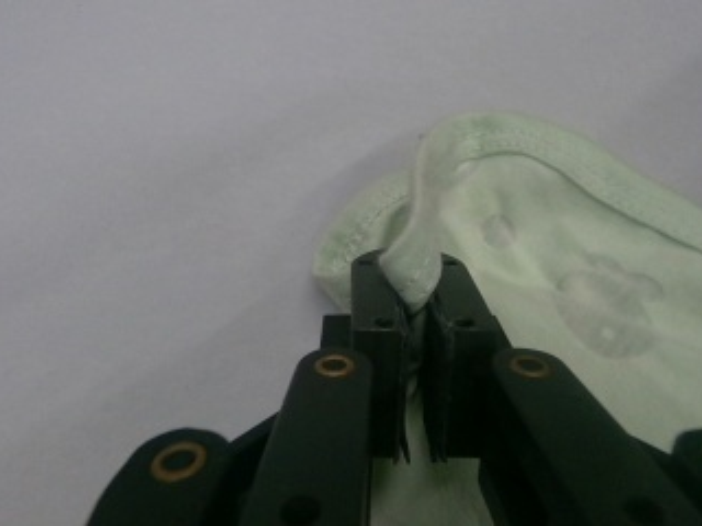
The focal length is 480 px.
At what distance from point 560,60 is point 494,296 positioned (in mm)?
115

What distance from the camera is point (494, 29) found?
0.172m

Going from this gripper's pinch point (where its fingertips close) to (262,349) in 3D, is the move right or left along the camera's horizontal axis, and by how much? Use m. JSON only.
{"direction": "left", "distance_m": 0.031}

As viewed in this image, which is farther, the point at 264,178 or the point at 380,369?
the point at 264,178

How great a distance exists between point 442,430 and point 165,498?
1.69 inches

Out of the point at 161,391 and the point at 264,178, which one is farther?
the point at 264,178

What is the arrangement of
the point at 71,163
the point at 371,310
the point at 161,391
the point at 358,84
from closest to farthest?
the point at 371,310
the point at 161,391
the point at 71,163
the point at 358,84

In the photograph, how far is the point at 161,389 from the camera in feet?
0.334

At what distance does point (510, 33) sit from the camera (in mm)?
172

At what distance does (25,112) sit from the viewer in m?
0.133

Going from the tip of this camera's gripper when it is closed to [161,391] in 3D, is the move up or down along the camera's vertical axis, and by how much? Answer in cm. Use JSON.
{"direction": "down", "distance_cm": 2.0}

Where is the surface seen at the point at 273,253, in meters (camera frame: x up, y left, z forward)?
(0.002, 0.020, 0.120)

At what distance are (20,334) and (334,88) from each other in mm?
107

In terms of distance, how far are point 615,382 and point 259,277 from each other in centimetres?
8.0

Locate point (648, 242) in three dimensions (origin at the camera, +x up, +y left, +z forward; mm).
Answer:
(4, -64, 101)

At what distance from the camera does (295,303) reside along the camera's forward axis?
0.374 feet

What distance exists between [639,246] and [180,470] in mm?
97

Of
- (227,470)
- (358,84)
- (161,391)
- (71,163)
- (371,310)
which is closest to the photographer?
(227,470)

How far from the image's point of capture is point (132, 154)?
0.426 feet

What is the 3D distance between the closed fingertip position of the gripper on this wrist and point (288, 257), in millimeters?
29

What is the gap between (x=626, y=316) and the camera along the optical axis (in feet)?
0.316

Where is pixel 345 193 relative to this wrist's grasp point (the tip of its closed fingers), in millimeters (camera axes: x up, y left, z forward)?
(26, 12, 17)

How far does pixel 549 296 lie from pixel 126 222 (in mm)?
102

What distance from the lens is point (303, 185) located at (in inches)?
5.14

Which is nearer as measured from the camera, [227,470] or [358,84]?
[227,470]

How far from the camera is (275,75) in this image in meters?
0.149

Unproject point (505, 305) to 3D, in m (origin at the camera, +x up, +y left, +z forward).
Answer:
(-0.009, -0.032, 0.097)
